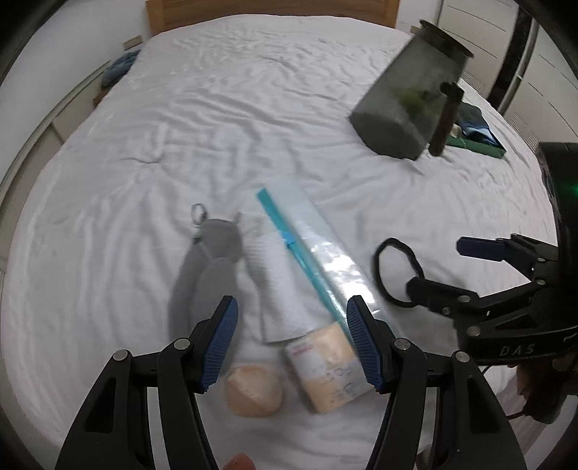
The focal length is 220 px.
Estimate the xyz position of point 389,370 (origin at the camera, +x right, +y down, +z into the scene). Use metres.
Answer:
(0.035, 0.044, 0.063)

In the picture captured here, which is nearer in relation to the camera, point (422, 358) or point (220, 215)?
point (422, 358)

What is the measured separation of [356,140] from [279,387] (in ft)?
1.102

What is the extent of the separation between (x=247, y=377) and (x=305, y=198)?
0.629 feet

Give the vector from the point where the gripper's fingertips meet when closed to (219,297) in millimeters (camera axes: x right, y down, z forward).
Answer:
(-57, 8, 38)

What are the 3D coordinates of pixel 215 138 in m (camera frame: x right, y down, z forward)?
(-0.113, -0.159, 0.296)

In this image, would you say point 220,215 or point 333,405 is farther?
point 220,215

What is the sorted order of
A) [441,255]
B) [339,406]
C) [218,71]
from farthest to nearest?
[218,71] → [441,255] → [339,406]

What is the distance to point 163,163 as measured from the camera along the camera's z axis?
0.272 m

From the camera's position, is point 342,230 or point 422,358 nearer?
point 422,358

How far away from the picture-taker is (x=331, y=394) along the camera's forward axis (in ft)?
0.480

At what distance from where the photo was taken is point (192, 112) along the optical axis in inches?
13.13

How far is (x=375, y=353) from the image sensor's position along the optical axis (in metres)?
0.071

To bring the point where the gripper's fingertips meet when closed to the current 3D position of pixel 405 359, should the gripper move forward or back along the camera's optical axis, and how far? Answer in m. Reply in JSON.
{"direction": "back", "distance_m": 0.067}

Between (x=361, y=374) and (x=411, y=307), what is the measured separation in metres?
0.083

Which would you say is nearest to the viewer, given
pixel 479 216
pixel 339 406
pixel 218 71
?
pixel 339 406

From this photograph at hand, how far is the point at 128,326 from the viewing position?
172 mm

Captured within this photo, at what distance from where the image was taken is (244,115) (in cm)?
32.4

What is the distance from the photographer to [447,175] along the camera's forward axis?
0.925 feet

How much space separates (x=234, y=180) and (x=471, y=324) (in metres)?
0.267

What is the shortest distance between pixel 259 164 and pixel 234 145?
0.058m

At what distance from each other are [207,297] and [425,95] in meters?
0.349

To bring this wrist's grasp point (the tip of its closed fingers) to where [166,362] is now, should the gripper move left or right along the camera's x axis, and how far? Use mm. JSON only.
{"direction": "left", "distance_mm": 43}

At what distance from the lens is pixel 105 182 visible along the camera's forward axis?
252 mm

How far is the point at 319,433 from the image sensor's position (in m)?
0.142

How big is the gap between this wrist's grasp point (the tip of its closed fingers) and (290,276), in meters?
0.079

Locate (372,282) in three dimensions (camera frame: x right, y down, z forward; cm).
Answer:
(8.2, 3.8, 20.6)
